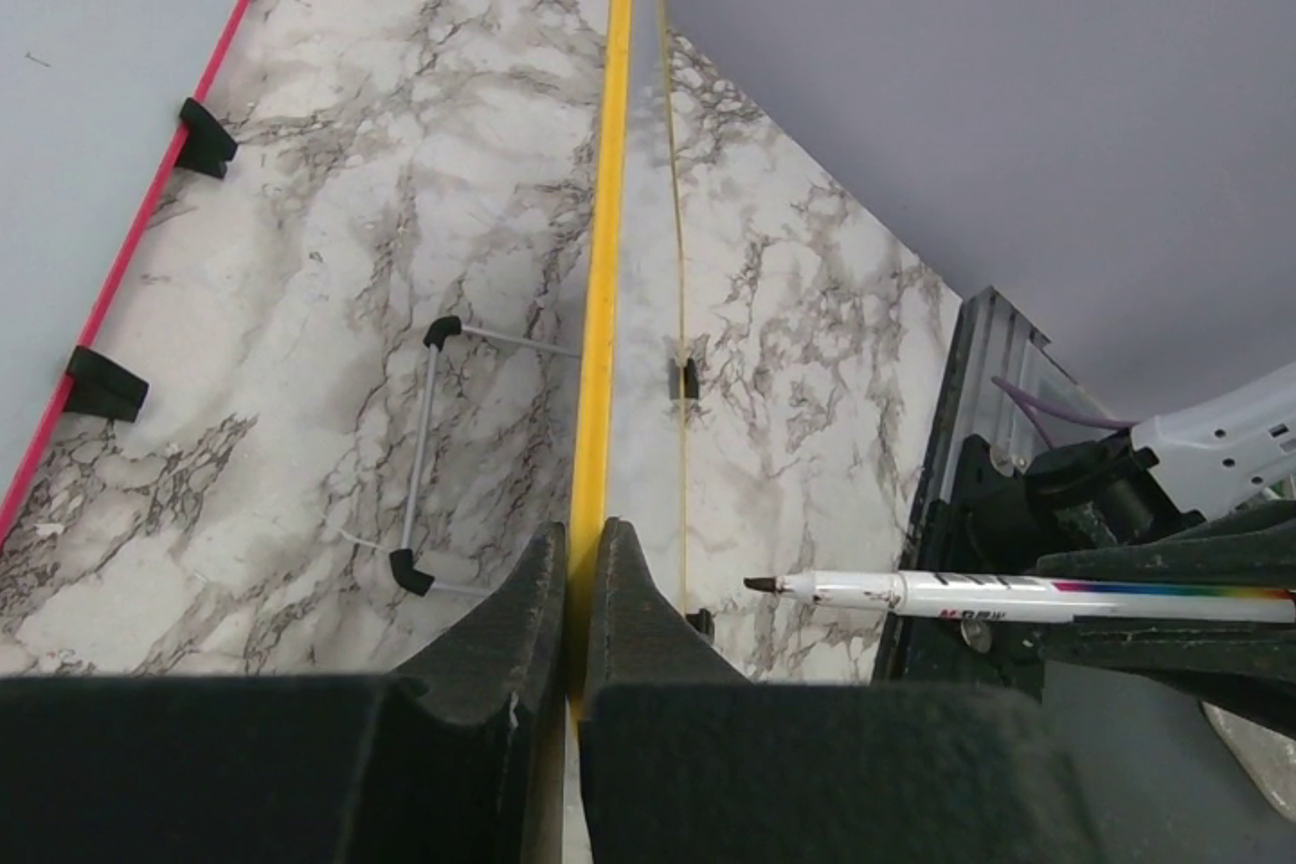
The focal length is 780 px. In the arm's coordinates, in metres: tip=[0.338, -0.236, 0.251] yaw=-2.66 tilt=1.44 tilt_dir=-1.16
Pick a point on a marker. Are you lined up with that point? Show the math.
Marker: pixel (922, 594)
Where the gripper would land if lowered straight down: (339, 744)
Offset right in the image ≈ 0.080 m
Offset up in the image ≈ -0.001 m
Image right, in the arm's axes = (cos(yaw), sin(yaw)) = (cos(-2.66), sin(-2.66)) = (-0.886, -0.463)
Image up, in the arm's axes = (-sin(yaw), cos(yaw)) = (0.463, -0.886)
Move = offset right · image right + offset up · image up = 0.080 · (-0.886, -0.463) + (-0.001) · (0.463, -0.886) = (-0.071, -0.036) m
Goal = tip + move = (0.338, -0.236) + (-0.071, -0.036) = (0.267, -0.272) m
Distance to move = √((-0.071)² + (-0.036)²) = 0.080 m
Lined up (within 0.02 m)? 0.080 ≥ 0.02, so no
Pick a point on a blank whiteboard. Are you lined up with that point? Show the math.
Blank whiteboard: pixel (20, 94)
Where the gripper would land if lowered straight down: (339, 744)
Offset right in the image ≈ -0.171 m
Offset up in the image ≈ 0.202 m
Image right, in the arm's axes = (cos(yaw), sin(yaw)) = (cos(-2.66), sin(-2.66)) = (-0.886, -0.463)
Image up, in the arm's axes = (-sin(yaw), cos(yaw)) = (0.463, -0.886)
Move = offset right · image right + offset up · image up = -0.171 · (-0.886, -0.463) + 0.202 · (0.463, -0.886) = (0.245, -0.100) m
Goal = tip + move = (0.338, -0.236) + (0.245, -0.100) = (0.583, -0.336) m
Distance to move = √(0.245² + (-0.100)²) = 0.265 m
Lined up (within 0.02 m)? 0.265 ≥ 0.02, so no
